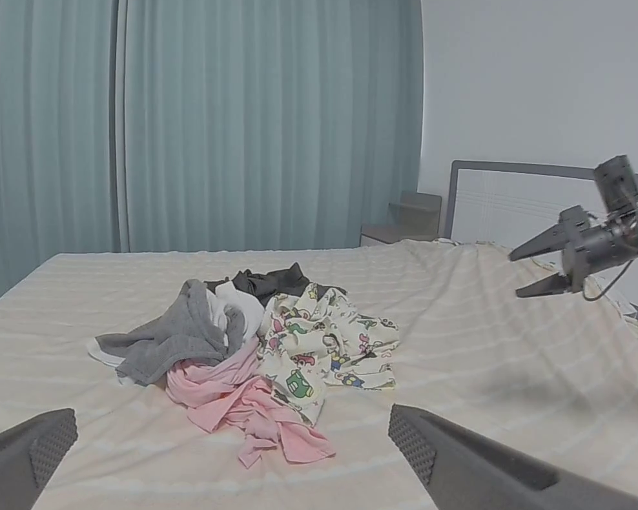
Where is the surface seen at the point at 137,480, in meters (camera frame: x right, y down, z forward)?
(-0.202, 0.278, 0.315)

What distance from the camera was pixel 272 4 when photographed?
1.457 metres

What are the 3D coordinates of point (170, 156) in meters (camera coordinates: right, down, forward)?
(-0.689, -0.474, 1.434)

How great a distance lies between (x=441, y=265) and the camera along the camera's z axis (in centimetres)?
127.7

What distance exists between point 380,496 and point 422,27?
233.8cm

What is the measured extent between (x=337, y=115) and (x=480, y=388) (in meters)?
1.540

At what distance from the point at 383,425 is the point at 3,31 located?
206.5cm

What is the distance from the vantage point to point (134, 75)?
4.141 feet

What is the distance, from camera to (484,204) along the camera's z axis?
5.371 ft

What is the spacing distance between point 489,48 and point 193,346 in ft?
6.188

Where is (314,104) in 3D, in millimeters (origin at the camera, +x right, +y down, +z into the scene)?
(3, -783, 1674)

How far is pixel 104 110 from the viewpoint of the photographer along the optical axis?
4.069 feet

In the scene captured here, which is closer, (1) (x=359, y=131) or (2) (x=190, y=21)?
(2) (x=190, y=21)

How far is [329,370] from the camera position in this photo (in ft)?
1.918

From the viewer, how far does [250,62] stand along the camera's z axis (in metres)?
1.490

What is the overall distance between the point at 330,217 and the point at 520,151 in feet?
3.322

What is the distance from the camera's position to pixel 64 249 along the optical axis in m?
1.305

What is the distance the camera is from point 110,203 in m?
1.354

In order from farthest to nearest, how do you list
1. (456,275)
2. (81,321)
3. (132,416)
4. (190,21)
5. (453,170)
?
(453,170), (190,21), (456,275), (81,321), (132,416)

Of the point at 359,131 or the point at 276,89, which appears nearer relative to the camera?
the point at 276,89

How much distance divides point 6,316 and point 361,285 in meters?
1.059

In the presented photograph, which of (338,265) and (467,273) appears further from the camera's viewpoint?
(338,265)

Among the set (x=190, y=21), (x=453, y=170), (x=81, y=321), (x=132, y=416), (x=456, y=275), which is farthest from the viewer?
(x=453, y=170)
